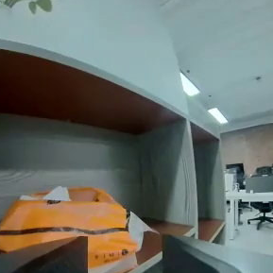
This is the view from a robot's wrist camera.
What is the range offset of the spot at pixel 95,180 behind the pack located at 63,229, in mm? Use a full sentence.
Answer: Behind the pack located at 63,229, at a greater camera distance, sits the spot at pixel 95,180, by 156 mm.
What is the range offset of the spot at pixel 44,171 behind the spot at pixel 12,200, in mm? Use a full sentence.
Answer: Behind the spot at pixel 12,200, at a greater camera distance, sits the spot at pixel 44,171, by 46 mm.
What is the range offset of the spot at pixel 250,81 behind the spot at pixel 11,103, in mm? Use a full sentence.
Answer: Behind the spot at pixel 11,103, at a greater camera distance, sits the spot at pixel 250,81, by 2292 mm.
What distance is the spot at pixel 209,92 from the camera at, in mm? Use a full sentence.
Answer: The spot at pixel 209,92 has a depth from the camera of 2960 mm.
